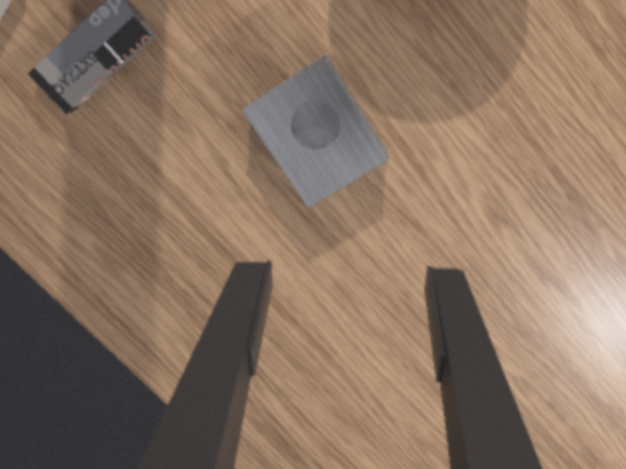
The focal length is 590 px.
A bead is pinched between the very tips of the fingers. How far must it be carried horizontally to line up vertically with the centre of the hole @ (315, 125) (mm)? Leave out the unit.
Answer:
22
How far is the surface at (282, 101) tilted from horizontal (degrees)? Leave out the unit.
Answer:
0
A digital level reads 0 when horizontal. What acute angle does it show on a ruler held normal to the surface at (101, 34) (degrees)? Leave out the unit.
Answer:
90
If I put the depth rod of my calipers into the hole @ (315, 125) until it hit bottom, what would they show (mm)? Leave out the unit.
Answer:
12
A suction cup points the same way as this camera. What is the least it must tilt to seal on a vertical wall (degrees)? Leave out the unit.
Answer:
69
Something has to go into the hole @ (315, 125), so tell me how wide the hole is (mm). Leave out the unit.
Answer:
27
